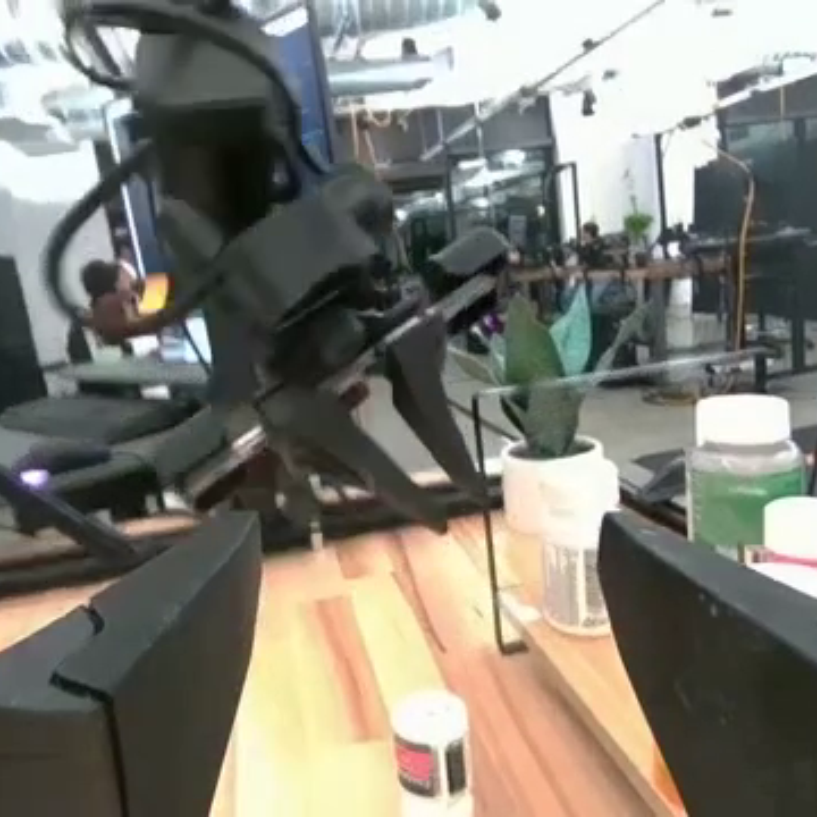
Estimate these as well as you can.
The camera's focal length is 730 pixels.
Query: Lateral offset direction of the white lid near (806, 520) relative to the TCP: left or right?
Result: Right, as far as I can tell.
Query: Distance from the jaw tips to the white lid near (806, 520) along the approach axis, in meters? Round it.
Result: 0.22 m more.
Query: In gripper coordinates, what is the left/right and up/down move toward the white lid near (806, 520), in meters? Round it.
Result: Move 0.20 m right and 0.12 m down.
